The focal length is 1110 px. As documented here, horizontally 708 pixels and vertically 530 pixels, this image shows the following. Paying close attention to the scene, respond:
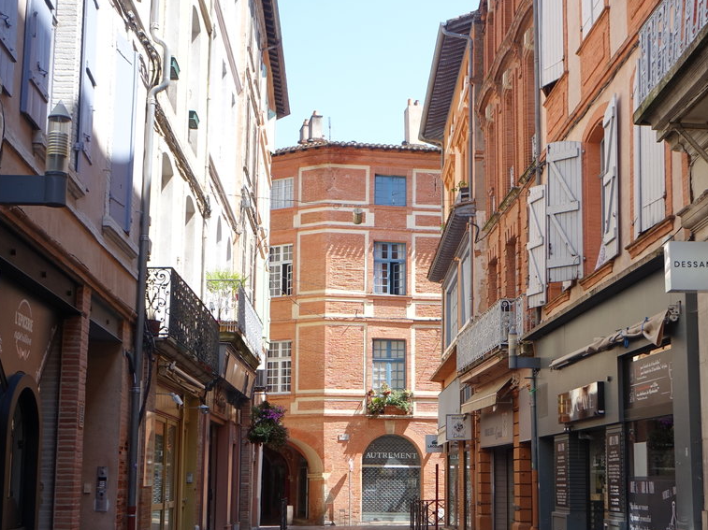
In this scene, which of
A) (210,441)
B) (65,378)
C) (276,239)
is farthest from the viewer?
(276,239)

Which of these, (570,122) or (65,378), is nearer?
(65,378)

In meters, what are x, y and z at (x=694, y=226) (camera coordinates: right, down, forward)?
(3.61, -0.41, 11.79)

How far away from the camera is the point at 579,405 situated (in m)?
16.4

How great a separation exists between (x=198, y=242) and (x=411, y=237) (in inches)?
935

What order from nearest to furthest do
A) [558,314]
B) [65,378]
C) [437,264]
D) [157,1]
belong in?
[65,378] → [157,1] → [558,314] → [437,264]

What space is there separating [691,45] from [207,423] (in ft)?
39.9

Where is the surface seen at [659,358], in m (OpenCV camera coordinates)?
(3.63, 1.11, 13.11)

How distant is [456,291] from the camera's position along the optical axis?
1275 inches

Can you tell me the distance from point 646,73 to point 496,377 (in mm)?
12681

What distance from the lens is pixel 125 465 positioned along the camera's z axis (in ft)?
43.2

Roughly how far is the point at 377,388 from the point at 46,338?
1215 inches

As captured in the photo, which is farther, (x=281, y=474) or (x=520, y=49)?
(x=281, y=474)

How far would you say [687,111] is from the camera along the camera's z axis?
36.3ft

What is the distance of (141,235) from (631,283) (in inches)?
244

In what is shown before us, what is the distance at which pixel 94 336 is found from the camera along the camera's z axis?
494 inches

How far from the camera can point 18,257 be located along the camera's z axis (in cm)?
875

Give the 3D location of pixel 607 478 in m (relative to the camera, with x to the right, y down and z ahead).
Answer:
(3.60, 3.03, 15.61)

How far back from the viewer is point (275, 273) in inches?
1674

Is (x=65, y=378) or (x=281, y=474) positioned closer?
(x=65, y=378)

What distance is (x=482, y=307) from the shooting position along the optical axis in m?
26.9

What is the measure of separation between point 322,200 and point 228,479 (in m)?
19.3

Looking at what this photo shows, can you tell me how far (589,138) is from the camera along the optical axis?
17.2 m
